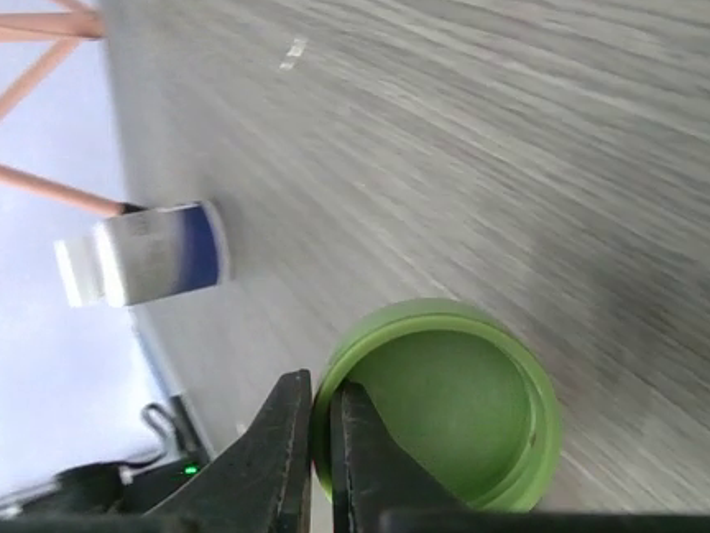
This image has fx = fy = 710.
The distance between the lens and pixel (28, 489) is 88.9 centimeters.
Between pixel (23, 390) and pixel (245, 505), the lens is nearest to pixel (245, 505).
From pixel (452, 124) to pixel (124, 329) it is 74.8 centimeters.
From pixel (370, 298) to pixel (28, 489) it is 81.7 centimeters.
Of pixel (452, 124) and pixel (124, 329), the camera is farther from pixel (124, 329).
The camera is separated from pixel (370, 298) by 25.0 centimeters.
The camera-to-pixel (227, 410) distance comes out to 51.3 centimeters.
